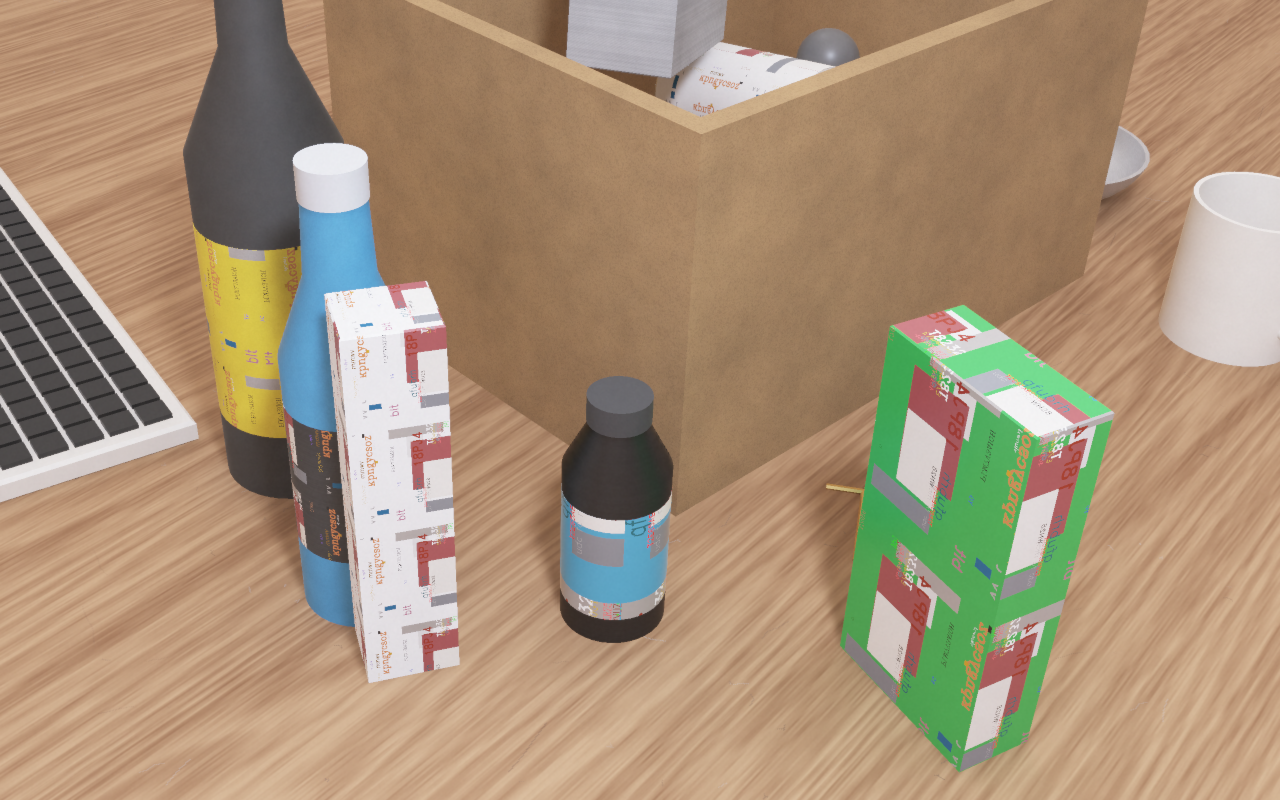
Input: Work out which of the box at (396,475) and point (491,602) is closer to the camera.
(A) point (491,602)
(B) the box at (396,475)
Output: (B)
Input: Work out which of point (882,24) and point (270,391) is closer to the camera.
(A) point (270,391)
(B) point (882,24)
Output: (A)
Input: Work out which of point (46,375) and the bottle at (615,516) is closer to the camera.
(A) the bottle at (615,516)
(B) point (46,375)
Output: (A)
